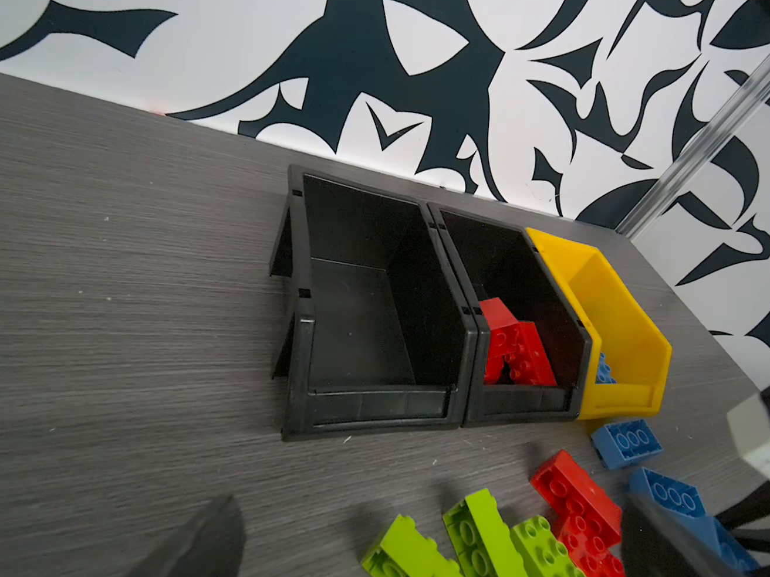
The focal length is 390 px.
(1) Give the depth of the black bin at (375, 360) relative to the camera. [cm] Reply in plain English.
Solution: The camera's distance to the black bin at (375, 360) comes out to 32.1 centimetres.
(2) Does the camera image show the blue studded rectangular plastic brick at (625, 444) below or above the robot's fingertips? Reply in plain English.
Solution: In the camera image, the blue studded rectangular plastic brick at (625, 444) is above the robot's fingertips.
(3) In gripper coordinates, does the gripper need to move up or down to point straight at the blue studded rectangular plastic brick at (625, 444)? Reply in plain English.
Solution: To aim directly at the blue studded rectangular plastic brick at (625, 444), the end effector must shift, in its own frame, down.
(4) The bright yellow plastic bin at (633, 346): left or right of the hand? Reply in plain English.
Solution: To reach the bright yellow plastic bin at (633, 346), the hand has to go right.
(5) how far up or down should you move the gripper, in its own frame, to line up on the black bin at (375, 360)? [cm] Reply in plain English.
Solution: The TCP, moving up or down in the gripper's own frame to center on the black bin at (375, 360), needs to go 10.0 centimetres down.
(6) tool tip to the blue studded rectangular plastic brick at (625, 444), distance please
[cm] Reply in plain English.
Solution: Right now, the blue studded rectangular plastic brick at (625, 444) is 32.2 centimetres from the gripper tips.
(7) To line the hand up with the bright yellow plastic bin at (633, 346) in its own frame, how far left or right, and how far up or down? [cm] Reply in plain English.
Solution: In the tool frame, pointing the fingers straight at the bright yellow plastic bin at (633, 346) calls for a shift of 22.4 centimetres to the right and 14.2 centimetres down.
